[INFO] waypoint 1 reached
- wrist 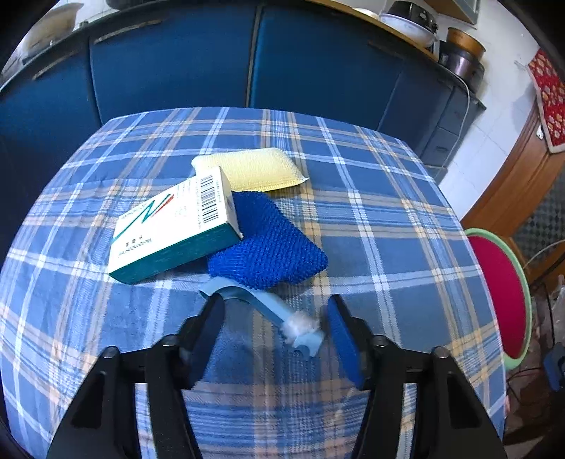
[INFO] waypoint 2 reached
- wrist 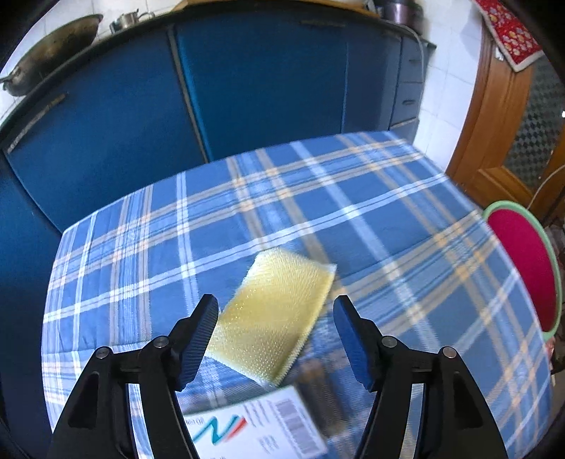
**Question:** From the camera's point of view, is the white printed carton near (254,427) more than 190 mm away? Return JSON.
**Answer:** {"value": false}

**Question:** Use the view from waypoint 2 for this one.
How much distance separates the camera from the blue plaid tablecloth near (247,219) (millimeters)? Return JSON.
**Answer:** {"value_mm": 184}

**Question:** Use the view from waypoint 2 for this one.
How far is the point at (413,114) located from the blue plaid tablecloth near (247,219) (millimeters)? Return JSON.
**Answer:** {"value_mm": 1191}

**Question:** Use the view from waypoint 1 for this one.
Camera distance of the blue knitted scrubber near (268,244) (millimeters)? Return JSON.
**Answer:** {"value_mm": 110}

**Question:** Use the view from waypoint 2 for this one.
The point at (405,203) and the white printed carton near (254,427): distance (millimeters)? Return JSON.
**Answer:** {"value_mm": 212}

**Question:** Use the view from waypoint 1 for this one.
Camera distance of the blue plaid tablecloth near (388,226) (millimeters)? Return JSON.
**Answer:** {"value_mm": 171}

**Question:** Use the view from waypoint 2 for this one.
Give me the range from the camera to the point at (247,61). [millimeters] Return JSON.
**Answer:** {"value_mm": 310}

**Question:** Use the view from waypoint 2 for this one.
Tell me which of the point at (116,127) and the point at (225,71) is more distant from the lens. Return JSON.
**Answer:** {"value": "point at (225,71)"}

